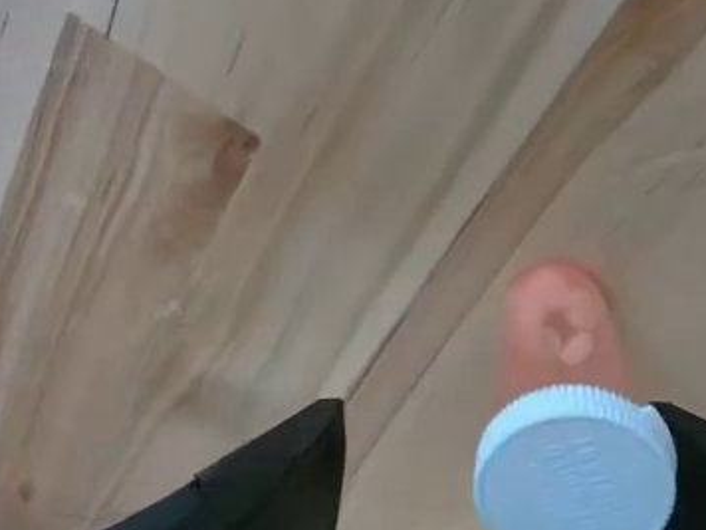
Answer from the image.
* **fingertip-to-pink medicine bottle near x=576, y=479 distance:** 1.3 in.
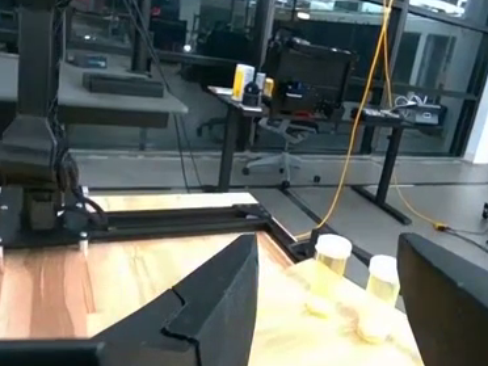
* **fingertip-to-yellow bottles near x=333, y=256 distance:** 8.8 in.
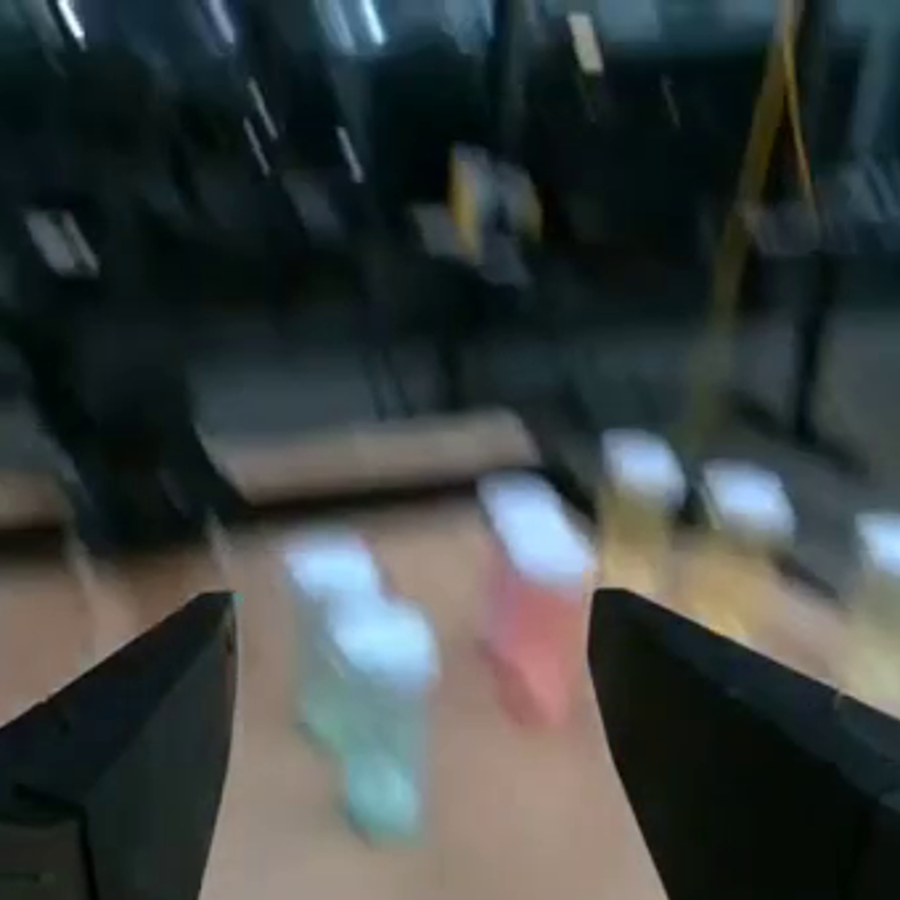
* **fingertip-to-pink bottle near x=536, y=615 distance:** 6.7 in.
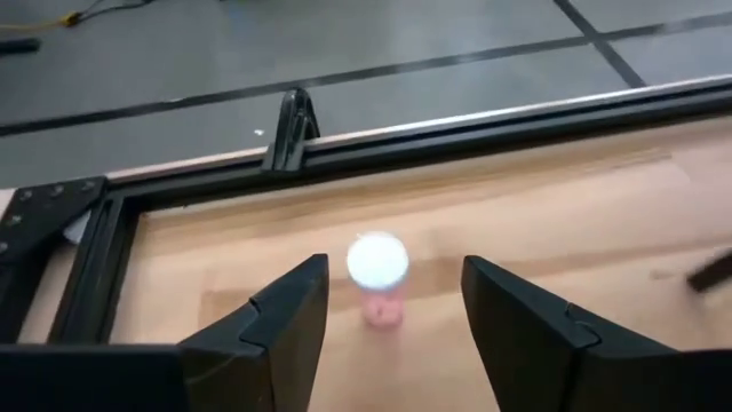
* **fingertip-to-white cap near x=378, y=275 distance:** 1.6 in.
